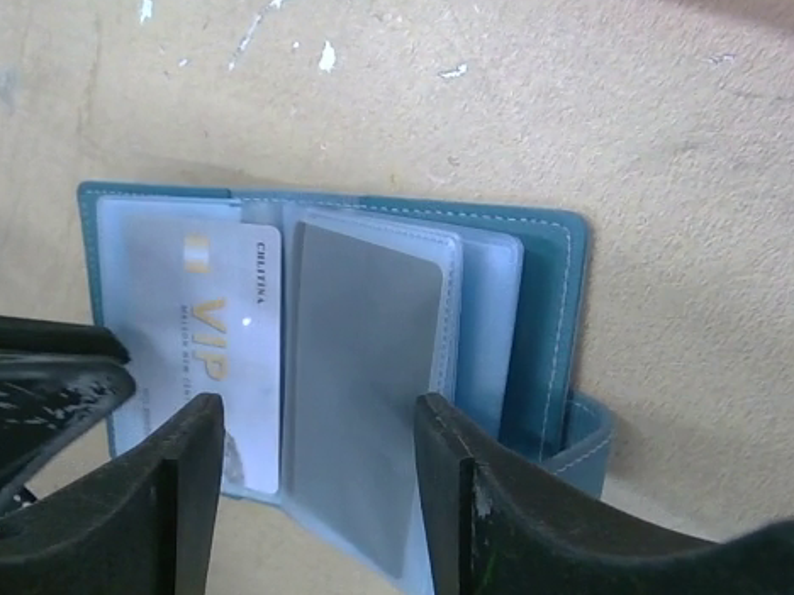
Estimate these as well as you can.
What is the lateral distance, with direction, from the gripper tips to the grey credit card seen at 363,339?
Right 11mm
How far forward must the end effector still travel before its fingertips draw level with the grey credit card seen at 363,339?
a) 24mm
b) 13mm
a)
